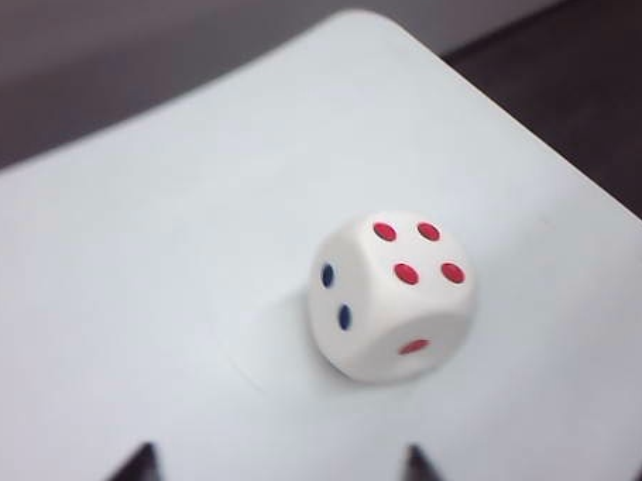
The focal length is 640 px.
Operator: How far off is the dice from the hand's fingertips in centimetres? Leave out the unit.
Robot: 25.8
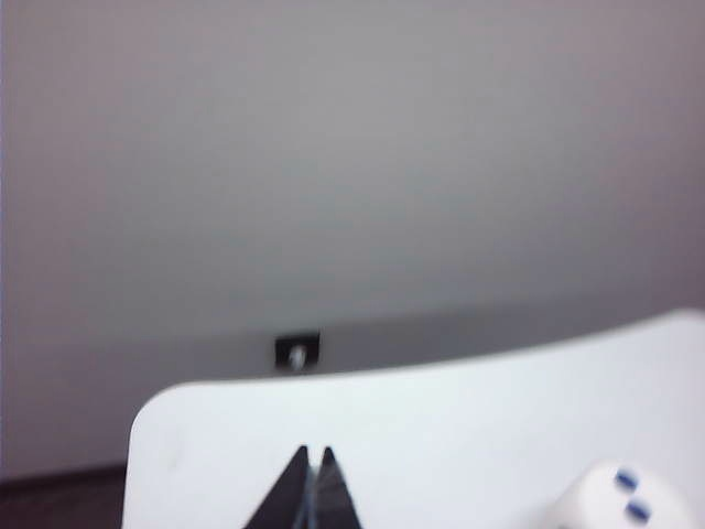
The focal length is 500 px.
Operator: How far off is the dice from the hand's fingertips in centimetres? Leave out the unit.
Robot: 34.4
